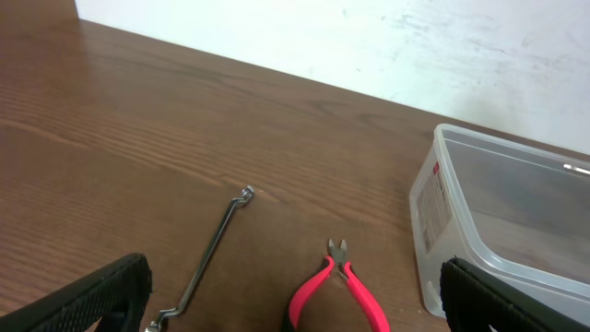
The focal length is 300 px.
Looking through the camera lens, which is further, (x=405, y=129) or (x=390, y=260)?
(x=405, y=129)

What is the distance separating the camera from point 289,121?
1.518 ft

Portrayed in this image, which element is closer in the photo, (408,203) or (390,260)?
(390,260)

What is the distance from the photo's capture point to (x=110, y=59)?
503 mm

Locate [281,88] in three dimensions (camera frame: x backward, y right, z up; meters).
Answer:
(-0.543, -0.028, 0.143)

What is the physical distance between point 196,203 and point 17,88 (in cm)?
31.8

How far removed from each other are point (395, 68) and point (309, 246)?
1.284 ft

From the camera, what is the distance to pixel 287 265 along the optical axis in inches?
10.78

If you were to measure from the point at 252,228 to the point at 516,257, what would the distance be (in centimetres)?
29.7

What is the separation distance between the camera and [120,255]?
248 millimetres

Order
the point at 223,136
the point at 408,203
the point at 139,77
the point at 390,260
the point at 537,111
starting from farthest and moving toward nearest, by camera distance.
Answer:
the point at 537,111, the point at 139,77, the point at 223,136, the point at 408,203, the point at 390,260

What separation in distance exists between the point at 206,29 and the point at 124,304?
57.5cm

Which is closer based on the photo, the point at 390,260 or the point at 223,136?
the point at 390,260

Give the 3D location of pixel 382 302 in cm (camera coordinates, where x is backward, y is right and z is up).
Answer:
(-26.3, 7.5, -12.0)

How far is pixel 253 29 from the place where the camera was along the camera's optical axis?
543 mm

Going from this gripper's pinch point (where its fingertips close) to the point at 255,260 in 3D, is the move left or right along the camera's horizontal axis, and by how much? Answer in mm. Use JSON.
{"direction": "left", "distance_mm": 37}

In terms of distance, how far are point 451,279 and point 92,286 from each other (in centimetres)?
9.7

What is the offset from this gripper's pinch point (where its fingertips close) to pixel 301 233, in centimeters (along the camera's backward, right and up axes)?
(-20.9, 0.6, -3.4)

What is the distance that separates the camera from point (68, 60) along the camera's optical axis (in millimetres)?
474

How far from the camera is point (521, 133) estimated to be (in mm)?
572

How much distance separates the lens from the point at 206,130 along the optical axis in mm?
403

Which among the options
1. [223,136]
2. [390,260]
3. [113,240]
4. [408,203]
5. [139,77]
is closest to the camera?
[113,240]

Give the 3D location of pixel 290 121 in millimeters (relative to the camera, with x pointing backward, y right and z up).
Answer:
(-463, -10, 70)

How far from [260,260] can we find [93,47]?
507 millimetres

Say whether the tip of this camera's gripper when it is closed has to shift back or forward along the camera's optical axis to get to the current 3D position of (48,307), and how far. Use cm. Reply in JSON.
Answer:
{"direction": "back", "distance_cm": 3.5}

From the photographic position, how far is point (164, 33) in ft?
1.902

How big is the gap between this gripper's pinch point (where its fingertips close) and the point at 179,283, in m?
0.185
